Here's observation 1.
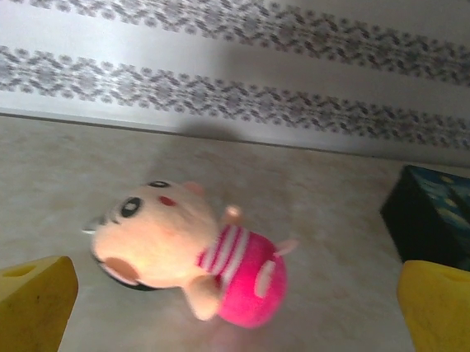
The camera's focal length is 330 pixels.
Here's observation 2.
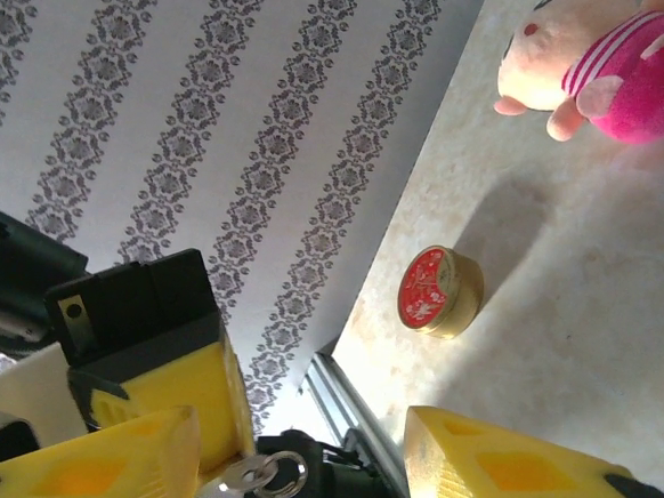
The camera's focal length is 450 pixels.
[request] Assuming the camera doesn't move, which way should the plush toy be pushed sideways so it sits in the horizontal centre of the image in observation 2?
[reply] left
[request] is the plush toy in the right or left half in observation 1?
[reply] left
